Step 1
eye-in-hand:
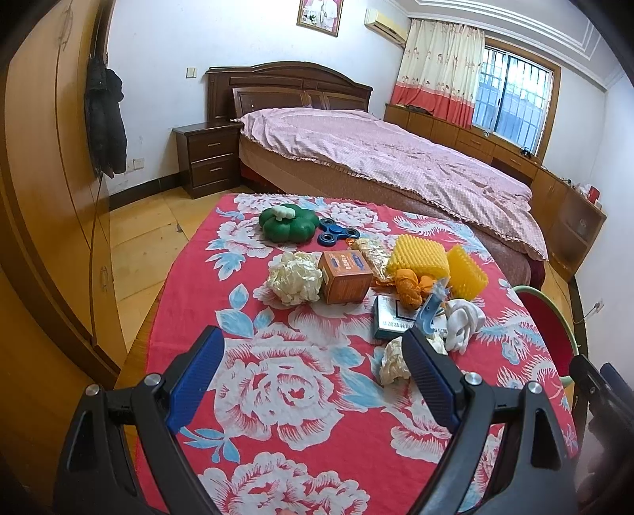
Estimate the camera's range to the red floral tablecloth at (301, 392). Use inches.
8
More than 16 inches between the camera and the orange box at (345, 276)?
no
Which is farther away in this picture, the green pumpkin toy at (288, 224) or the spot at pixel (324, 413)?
green pumpkin toy at (288, 224)
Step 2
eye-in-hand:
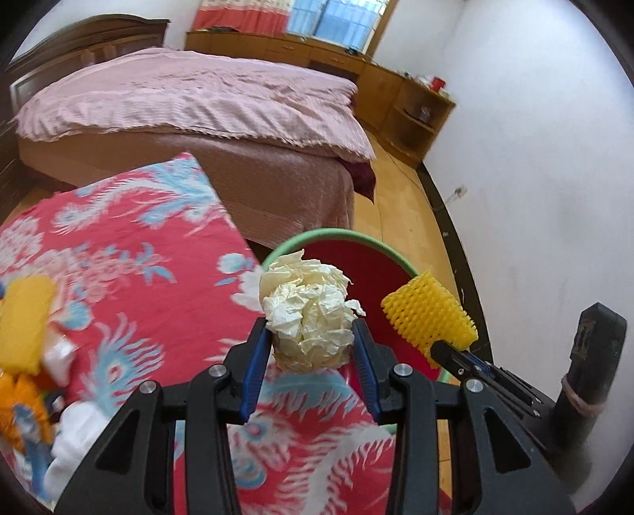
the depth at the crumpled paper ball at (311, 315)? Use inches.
4
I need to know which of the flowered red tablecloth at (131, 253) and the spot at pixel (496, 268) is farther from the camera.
spot at pixel (496, 268)
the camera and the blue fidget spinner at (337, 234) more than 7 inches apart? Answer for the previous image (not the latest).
yes
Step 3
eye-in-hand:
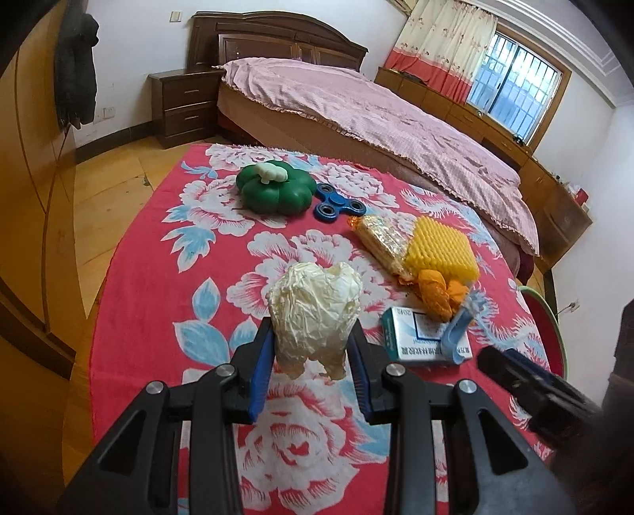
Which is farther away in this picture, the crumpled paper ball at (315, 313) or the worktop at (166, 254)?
worktop
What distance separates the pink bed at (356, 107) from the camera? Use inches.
39
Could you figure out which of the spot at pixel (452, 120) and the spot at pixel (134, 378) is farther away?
spot at pixel (452, 120)
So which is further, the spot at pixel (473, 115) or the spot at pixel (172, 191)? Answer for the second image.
spot at pixel (473, 115)
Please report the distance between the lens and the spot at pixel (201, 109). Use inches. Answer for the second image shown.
22
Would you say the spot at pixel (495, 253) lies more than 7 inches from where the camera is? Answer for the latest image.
yes
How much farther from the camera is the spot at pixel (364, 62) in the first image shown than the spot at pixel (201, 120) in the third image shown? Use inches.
36
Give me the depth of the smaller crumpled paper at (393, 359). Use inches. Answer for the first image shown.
8
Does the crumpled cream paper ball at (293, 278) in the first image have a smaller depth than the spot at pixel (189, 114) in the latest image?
yes
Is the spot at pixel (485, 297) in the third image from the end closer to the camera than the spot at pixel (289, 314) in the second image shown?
no
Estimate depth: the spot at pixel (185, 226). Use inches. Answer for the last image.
9
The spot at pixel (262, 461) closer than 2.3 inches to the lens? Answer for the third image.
no
